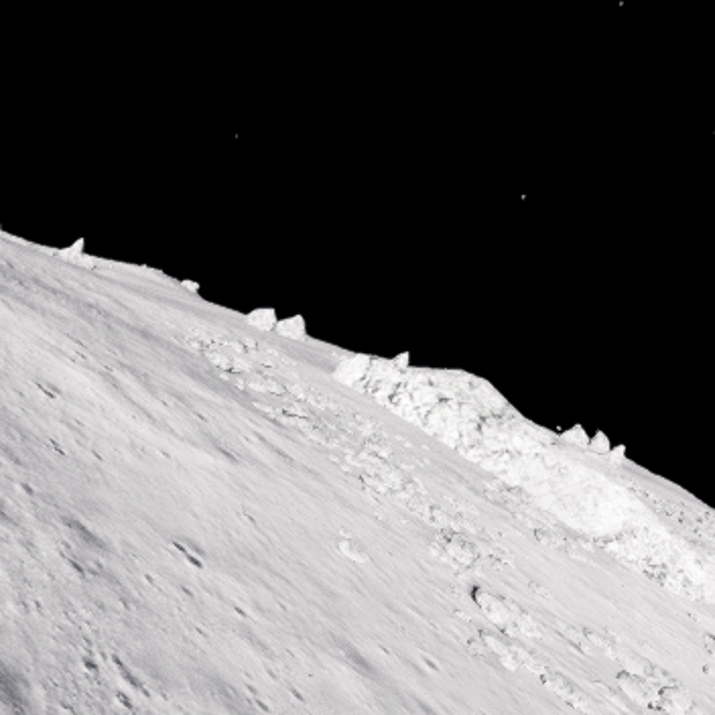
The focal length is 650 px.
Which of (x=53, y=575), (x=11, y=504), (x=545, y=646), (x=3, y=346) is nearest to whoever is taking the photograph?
(x=53, y=575)

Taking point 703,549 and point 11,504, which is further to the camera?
point 703,549

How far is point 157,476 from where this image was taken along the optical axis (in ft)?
57.7

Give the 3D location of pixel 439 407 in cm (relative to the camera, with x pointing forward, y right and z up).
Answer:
(4050, 510, -279)

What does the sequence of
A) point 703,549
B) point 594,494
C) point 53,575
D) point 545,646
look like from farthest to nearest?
1. point 703,549
2. point 594,494
3. point 545,646
4. point 53,575

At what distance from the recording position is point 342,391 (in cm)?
4031

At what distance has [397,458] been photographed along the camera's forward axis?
3245cm

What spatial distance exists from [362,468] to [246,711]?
16380 mm

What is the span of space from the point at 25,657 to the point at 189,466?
9.57 m

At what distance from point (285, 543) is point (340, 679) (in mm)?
4589

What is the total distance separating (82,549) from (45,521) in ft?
2.86

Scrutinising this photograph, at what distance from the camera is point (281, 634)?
14.6 metres

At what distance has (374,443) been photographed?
104 feet

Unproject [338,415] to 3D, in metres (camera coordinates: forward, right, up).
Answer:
(34.25, -0.90, -2.73)

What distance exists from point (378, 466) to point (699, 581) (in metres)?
18.6

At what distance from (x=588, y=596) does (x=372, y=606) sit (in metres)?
14.2

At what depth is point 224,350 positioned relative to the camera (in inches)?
1400

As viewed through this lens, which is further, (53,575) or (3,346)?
(3,346)

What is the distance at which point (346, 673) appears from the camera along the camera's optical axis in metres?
14.9

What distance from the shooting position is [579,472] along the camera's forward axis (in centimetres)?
3766

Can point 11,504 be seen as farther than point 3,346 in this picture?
No

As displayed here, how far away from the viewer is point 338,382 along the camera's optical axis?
1653 inches

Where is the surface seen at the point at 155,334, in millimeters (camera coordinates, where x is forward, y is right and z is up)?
(31960, -9661, 1309)
